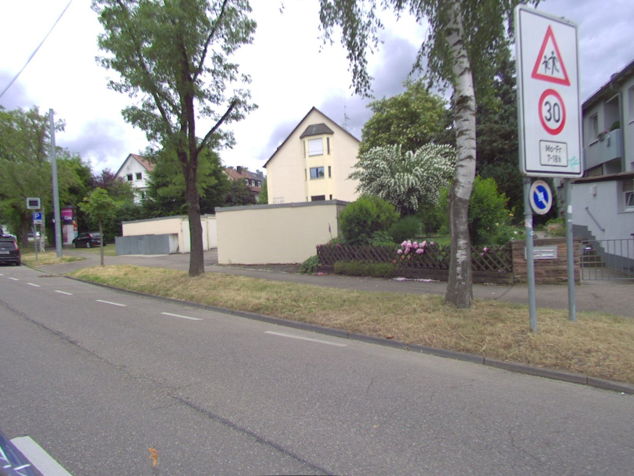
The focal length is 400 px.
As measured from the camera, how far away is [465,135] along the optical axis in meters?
6.10

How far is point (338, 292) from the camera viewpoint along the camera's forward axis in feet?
28.0

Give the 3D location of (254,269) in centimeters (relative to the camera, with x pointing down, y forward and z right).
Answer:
(119, 1497, -237)

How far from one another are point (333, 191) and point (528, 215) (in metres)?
33.9

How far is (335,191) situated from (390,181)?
22.4 metres

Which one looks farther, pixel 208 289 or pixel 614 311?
pixel 208 289

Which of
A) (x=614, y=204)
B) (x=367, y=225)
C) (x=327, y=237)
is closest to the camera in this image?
(x=614, y=204)

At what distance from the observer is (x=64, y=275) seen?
16577 mm

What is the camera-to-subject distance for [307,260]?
1359cm

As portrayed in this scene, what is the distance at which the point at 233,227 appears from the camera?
56.2 ft

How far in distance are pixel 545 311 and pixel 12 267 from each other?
1065 inches

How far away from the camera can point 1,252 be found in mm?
22001

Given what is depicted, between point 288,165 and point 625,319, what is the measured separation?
3622cm

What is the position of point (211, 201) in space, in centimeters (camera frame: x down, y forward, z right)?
(-363, 4018, -1082)

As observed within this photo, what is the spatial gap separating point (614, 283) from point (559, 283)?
1.14m

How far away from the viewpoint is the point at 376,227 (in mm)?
15123

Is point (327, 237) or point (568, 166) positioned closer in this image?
point (568, 166)

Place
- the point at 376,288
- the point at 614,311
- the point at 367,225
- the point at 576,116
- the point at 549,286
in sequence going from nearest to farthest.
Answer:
the point at 576,116 → the point at 614,311 → the point at 549,286 → the point at 376,288 → the point at 367,225

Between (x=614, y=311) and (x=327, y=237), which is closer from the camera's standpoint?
(x=614, y=311)

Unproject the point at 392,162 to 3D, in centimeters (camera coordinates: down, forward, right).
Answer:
(-318, 1711, 322)

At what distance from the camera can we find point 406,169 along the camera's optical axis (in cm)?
1773

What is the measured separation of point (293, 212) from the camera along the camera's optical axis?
52.4ft

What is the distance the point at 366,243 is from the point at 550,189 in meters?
8.14
